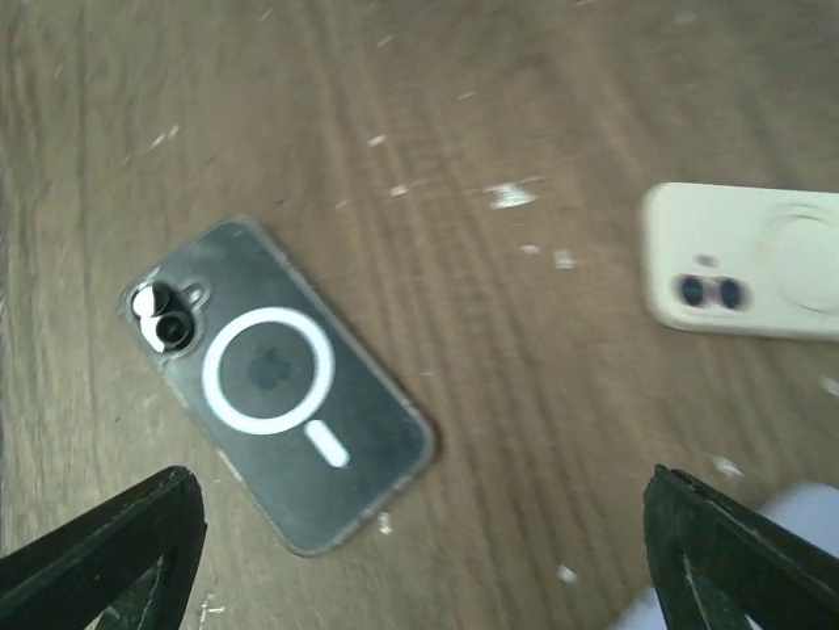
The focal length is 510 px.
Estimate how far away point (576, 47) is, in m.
0.295
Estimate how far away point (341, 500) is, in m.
0.210
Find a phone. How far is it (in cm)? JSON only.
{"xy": [310, 425], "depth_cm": 21.7}
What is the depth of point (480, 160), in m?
0.271
